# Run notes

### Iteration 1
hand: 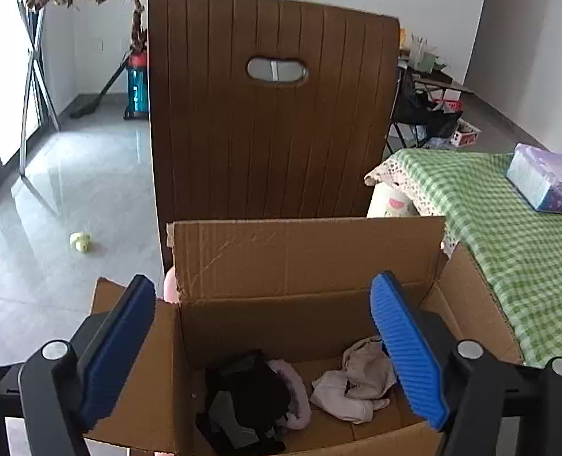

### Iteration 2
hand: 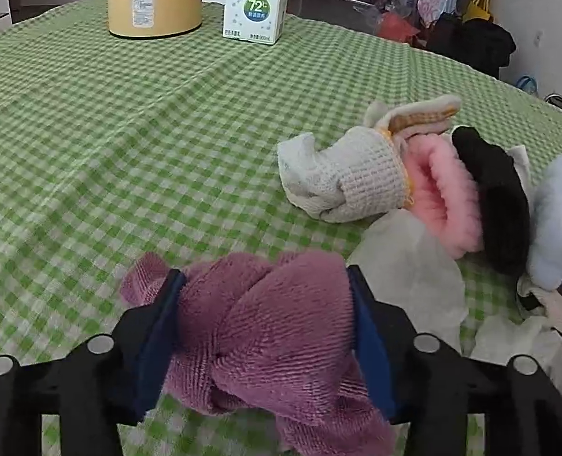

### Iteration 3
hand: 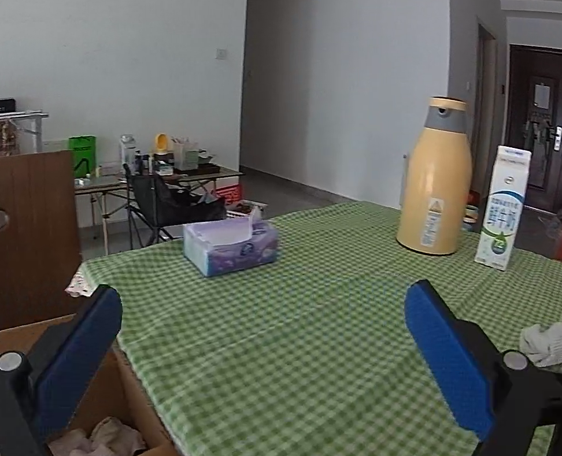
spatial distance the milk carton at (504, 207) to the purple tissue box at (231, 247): 51.3 cm
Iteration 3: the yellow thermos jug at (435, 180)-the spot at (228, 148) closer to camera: The yellow thermos jug at (435, 180)
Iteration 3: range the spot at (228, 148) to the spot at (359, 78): 144.5 cm
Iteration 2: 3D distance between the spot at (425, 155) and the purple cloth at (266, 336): 16.8 cm
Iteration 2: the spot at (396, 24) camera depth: 210.3 cm
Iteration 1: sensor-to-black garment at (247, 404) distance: 40.0 cm
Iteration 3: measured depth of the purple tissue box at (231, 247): 55.4 cm
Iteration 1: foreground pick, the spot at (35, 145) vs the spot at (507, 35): The spot at (35, 145)
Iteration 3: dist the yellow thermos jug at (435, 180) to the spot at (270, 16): 401.6 cm
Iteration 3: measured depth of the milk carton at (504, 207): 58.9 cm
